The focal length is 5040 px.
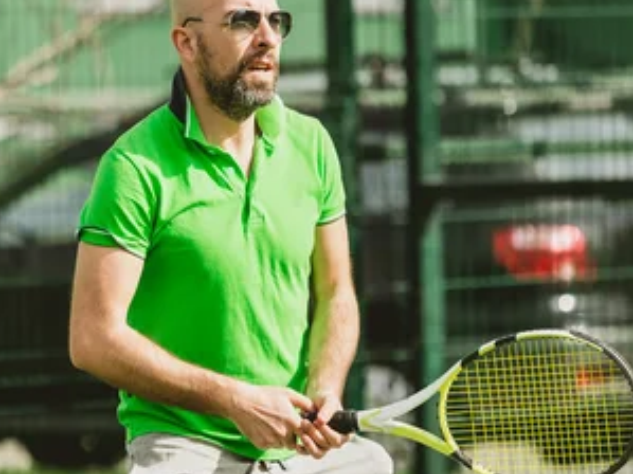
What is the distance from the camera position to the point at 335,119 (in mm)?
18641

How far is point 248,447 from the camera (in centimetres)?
1114

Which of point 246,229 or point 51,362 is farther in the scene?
point 51,362

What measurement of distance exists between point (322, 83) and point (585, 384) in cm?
737

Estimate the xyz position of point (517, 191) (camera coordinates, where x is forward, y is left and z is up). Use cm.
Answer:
(1750, -70, 16)

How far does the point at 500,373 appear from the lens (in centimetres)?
1167

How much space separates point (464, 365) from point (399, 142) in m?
9.87

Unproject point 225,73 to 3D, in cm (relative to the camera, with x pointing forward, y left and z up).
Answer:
(1104, 20, 36)

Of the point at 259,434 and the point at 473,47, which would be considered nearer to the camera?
the point at 259,434

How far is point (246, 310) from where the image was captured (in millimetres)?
11071

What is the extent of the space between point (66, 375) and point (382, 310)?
85.6 inches

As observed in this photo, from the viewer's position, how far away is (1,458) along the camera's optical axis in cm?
1902

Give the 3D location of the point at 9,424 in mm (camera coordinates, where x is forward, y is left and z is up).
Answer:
(18528, 1128, -689)

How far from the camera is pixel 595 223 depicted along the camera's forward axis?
62.5 ft

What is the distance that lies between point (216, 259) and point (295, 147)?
51 centimetres

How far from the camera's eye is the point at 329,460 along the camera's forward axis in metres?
11.3

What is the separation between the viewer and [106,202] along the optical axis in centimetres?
1088

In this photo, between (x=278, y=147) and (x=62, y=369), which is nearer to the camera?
(x=278, y=147)

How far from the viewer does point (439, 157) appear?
18.7 meters

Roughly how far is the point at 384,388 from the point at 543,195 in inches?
136

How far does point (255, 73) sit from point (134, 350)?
28.1 inches
